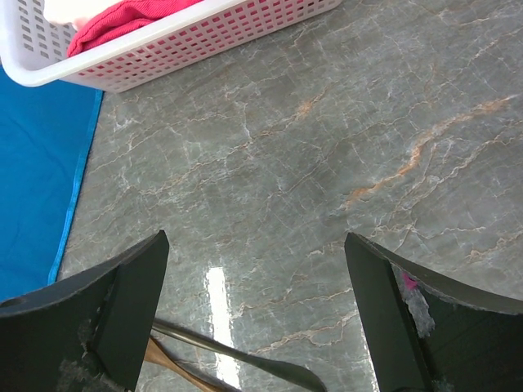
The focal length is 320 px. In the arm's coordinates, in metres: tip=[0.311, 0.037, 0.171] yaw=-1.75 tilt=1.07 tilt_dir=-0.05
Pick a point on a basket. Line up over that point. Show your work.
Basket: pixel (209, 28)
Where the gripper would land: (297, 249)
Gap right in the image: about -0.063 m
Gap up in the image: about 0.190 m
Image right, in the arm's axes = (cos(yaw), sin(yaw)) = (cos(-1.75), sin(-1.75)) = (-0.178, -0.984)
Image up, in the arm's axes = (-sin(yaw), cos(yaw)) = (0.984, -0.178)
Move = gap right * image right + gap up * image up = -0.063 * (-0.178, -0.984) + 0.190 * (0.984, -0.178) = (0.198, 0.028) m
Goal = tip + move = (0.311, 0.037) + (0.198, 0.028) = (0.509, 0.065) m
Length of the move = sqrt(0.198^2 + 0.028^2) = 0.200 m
Lined up to begin with (within 0.02 m)? 0.200 >= 0.02, so no
